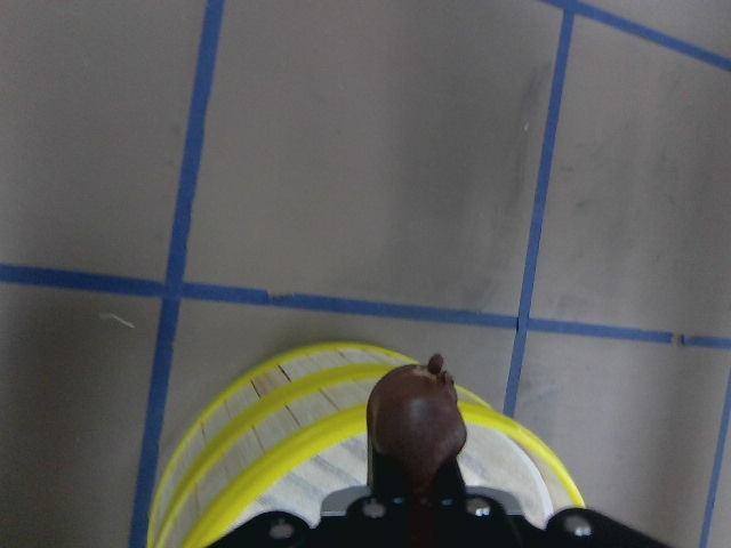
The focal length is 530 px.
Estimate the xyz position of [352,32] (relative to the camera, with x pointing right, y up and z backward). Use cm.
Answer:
(-1.1, 15.0, -33.0)

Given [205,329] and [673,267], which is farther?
[673,267]

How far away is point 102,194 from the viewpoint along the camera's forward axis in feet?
0.945

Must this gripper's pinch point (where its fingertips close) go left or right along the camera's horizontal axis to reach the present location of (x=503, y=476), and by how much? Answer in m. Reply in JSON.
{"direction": "right", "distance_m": 0.059}

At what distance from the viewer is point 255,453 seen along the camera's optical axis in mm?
225

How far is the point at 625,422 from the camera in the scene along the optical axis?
0.435 meters

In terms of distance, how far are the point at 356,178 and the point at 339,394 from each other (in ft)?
0.480

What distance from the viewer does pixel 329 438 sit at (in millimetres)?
215

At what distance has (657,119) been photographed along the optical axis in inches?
16.58

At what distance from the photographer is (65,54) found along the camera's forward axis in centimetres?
27.7

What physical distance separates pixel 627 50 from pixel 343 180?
253 mm

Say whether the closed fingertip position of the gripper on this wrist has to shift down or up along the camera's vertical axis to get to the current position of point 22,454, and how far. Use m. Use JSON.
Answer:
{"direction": "down", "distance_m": 0.040}

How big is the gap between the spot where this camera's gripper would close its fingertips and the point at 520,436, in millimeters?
113

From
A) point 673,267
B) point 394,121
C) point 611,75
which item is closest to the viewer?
point 394,121

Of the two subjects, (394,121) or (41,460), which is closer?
(41,460)

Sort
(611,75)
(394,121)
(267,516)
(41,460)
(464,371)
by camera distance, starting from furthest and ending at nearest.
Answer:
(611,75), (464,371), (394,121), (41,460), (267,516)

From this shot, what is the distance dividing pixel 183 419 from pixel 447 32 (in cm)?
29.8

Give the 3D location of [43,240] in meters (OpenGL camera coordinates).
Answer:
(-0.174, 0.017, -0.280)

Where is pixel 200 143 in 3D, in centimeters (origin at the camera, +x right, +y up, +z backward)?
(-9.8, 7.5, -30.4)

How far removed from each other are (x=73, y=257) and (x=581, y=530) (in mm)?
279

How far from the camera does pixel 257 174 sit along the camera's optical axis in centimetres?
31.6

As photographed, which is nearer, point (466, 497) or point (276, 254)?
point (466, 497)

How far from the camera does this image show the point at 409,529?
0.125 meters

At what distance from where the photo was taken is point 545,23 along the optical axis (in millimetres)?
378

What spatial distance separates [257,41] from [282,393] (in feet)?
0.665

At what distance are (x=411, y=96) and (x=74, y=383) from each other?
10.45 inches

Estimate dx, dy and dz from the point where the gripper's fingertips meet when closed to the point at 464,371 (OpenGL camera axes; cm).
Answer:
(5.5, -1.2, -21.7)
